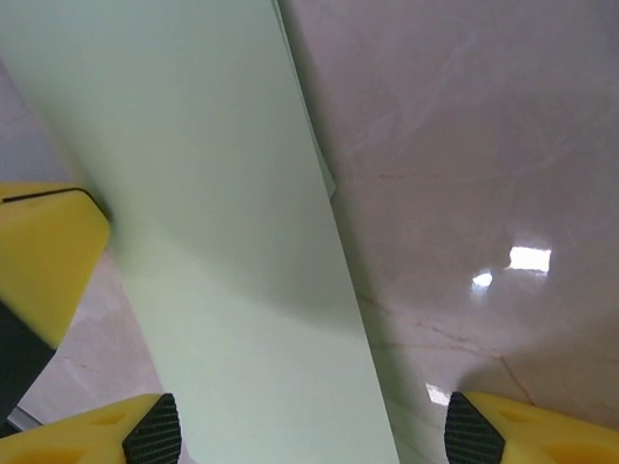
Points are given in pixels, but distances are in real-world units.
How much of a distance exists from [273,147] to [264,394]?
76 mm

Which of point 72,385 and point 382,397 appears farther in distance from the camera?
point 72,385

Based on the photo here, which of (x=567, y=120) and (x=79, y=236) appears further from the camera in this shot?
(x=79, y=236)

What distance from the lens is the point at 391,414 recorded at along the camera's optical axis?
4.15 inches

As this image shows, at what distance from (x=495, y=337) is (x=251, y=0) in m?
0.073

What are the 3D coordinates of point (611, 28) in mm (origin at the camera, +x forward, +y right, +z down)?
(55, 35, -24)

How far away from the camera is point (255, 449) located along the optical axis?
151mm

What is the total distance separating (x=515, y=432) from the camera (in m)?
0.070

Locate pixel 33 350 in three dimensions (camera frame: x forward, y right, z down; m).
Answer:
(0.112, -0.068, 0.029)

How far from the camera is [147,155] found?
0.380 ft

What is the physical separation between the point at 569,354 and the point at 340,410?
60mm

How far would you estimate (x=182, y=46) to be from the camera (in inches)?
3.68

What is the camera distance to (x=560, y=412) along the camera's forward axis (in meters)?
0.080

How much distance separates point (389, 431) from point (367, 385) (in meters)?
0.014

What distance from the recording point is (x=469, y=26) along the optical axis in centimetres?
6.3

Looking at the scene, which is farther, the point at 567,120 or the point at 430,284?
the point at 430,284

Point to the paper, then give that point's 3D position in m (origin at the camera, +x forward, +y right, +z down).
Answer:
(204,194), at (0.109, -0.025, -0.009)

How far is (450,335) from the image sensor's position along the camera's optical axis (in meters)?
0.086
